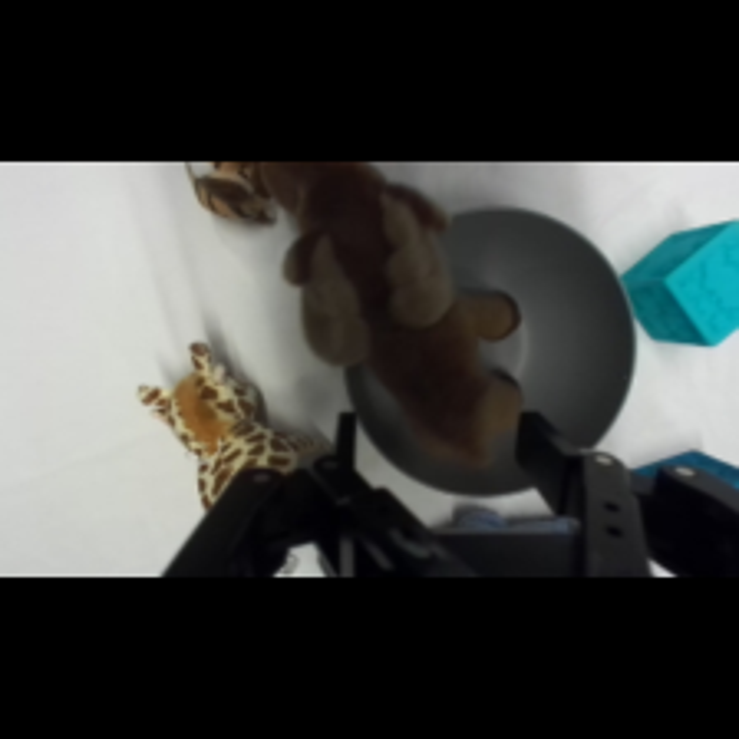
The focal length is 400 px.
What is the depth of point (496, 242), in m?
0.257
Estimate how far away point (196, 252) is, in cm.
28.6
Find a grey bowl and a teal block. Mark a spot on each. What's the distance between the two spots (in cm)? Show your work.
Grey bowl: pixel (572, 354), depth ≈ 28.1 cm
Teal block: pixel (687, 291), depth ≈ 25.1 cm
Gap across the image ≈ 6.9 cm
Depth gap = 28.1 - 25.1 = 3.0 cm
Straight-line distance = sqrt(gap across the image^2 + depth gap^2) = sqrt(6.9^2 + 3.0^2) = 7.5 cm
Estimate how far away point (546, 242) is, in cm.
24.4
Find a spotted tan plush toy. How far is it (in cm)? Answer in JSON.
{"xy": [216, 417], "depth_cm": 25.0}
